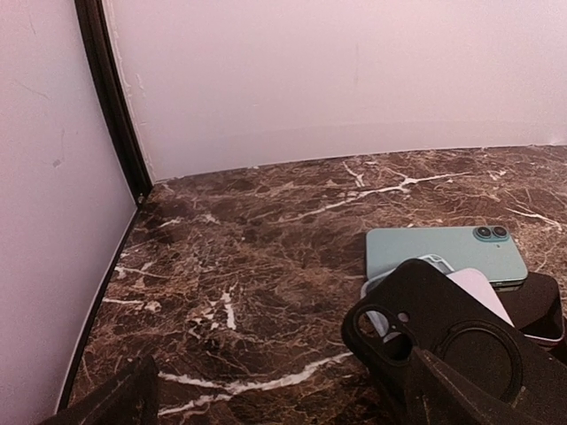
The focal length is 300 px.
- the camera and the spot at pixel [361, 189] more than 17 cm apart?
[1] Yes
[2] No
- [1]
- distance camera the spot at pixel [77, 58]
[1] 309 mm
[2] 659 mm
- [1]
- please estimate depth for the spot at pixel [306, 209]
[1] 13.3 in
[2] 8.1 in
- [1]
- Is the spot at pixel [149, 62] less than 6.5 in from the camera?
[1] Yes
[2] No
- [2]
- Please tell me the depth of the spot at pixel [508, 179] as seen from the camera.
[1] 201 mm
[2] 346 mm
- [2]
